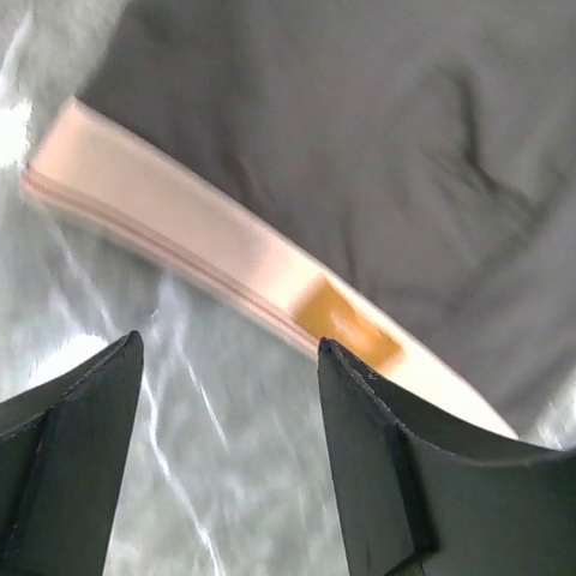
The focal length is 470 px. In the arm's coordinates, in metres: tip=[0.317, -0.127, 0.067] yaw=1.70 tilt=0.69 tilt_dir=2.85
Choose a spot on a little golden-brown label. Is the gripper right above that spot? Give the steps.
Little golden-brown label: at (325, 315)
Going straight down, the gripper lands at: (194, 300)
Offset right in the image ≈ 0.057 m
Offset up in the image ≈ -0.009 m
Image right, in the arm's axes = (cos(yaw), sin(yaw)) = (cos(1.70), sin(1.70)) = (-0.129, 0.992)
Image up, in the arm's axes = (-sin(yaw), cos(yaw)) = (-0.992, -0.129)
Move = offset right × image right + offset up × image up = 0.057 × (-0.129, 0.992) + (-0.009) × (-0.992, -0.129) = (0.002, 0.058) m
Target = tip + move = (0.317, -0.127) + (0.002, 0.058) = (0.319, -0.069) m
Distance to move = √(0.002² + 0.058²) = 0.058 m
Lined up (within 0.02 m)? 0.058 ≥ 0.02, so no
